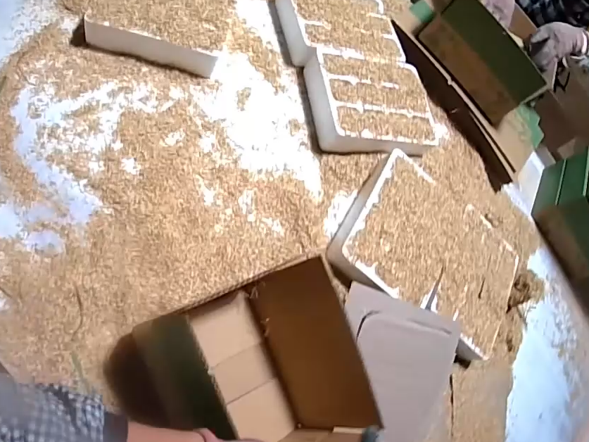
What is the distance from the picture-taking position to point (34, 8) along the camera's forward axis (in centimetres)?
62.3

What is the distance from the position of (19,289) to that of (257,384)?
37.4 cm

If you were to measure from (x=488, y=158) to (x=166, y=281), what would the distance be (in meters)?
0.75

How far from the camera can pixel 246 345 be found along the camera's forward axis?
2.009 ft

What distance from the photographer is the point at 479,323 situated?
0.73 metres

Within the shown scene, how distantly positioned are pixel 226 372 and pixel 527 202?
33.77 inches

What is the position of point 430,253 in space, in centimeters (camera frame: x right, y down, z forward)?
(23.7, 5.2, 71.6)

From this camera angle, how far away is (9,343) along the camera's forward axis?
469mm

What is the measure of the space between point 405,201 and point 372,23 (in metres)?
0.39

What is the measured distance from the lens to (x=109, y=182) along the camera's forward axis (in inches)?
23.65

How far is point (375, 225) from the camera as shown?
68.7 centimetres

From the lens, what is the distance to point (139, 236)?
0.59 meters

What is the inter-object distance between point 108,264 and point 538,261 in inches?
37.99

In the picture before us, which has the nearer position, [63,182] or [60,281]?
[60,281]

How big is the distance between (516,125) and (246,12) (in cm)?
67.0

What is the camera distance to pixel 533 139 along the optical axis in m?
0.98

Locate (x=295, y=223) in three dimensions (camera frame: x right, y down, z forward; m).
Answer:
(0.001, 0.003, 0.699)

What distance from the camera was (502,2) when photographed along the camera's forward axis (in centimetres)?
77.8

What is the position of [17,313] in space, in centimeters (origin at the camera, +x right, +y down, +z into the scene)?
(-37.3, 12.7, 49.0)
